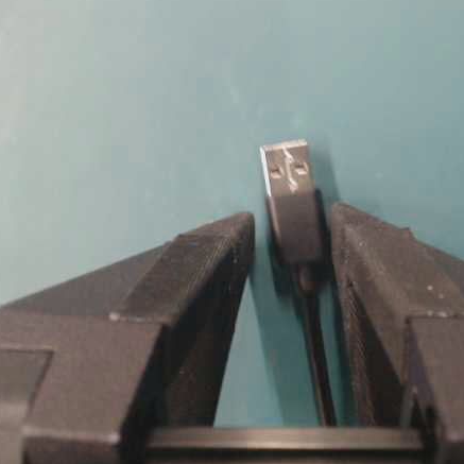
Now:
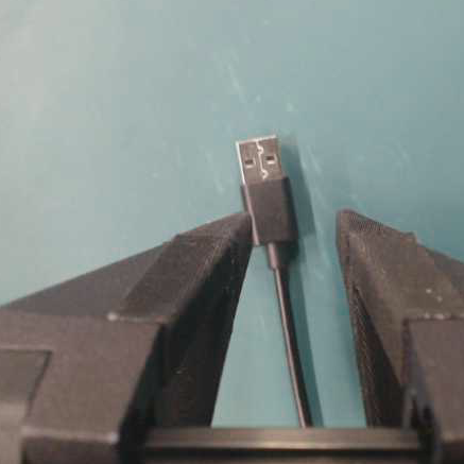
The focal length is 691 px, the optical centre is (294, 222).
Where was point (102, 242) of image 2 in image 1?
[102, 210]
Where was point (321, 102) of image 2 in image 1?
[368, 37]
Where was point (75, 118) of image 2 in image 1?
[69, 59]
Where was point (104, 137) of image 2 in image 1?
[104, 82]
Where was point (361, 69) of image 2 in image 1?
out of view
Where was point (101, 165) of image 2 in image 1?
[100, 116]
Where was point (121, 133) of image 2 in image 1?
[124, 77]
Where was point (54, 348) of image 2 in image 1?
on the gripper
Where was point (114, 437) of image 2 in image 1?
on the gripper
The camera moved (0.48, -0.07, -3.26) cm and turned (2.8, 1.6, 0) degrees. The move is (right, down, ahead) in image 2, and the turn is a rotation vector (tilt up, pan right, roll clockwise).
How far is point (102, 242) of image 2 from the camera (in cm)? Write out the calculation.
In image 1: (102, 210)
Lens distortion: small
With the camera's turn undone = (102, 210) rotated by (-2.8, -1.6, 0) degrees = (81, 244)
Parallax in x = 81 − 102 = -21 px
Pixels from centre = 81 − 294 = -213 px
Depth = (focal length × move right − pixels from centre × move ahead) / parallax = (691 × 0.48 − (-213) × (-3.26)) / (-21) = (331.68 − 694.38) / (-21) = -362.7 / (-21) = 17.3 cm
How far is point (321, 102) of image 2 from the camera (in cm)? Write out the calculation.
In image 1: (368, 37)
Lens distortion: small
With the camera's turn undone = (368, 37) rotated by (-2.8, -1.6, 0) degrees = (348, 73)
Parallax in y = 73 − 102 = -29 px
Pixels from centre = 73 − 222 = -149 px
Depth = (focal length × move down − pixels from centre × move ahead) / parallax = (691 × (-0.07) − (-149) × (-3.26)) / (-29) = (-48.37 − 485.74) / (-29) = -534.11 / (-29) = 18.4 cm
